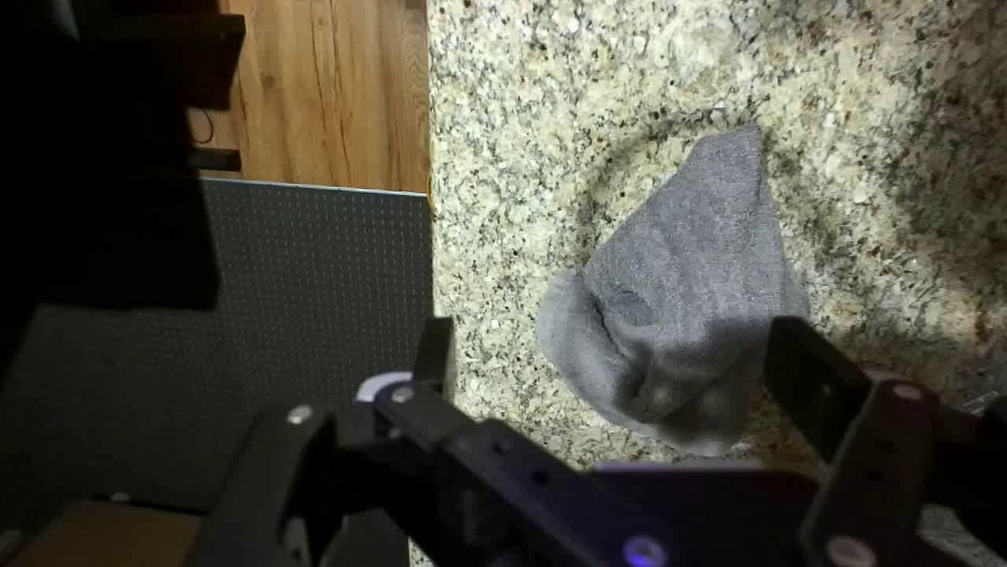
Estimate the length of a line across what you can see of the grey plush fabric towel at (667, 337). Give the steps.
Real size ≈ 18.6 cm
Endpoints: (594, 407), (779, 232)
Size in pixels = √((779 - 594)² + (407 - 232)²) = 255 px
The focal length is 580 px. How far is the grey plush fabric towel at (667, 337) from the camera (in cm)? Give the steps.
Depth = focal length × real size / size in pixels = 580 × 18.6 / 255 = 42.3 cm
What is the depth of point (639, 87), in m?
0.483
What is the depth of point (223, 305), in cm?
173.0
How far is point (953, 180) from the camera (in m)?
0.477
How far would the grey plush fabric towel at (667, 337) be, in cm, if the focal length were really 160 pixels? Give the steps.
Depth = focal length × real size / size in pixels = 160 × 18.6 / 255 = 11.7 cm
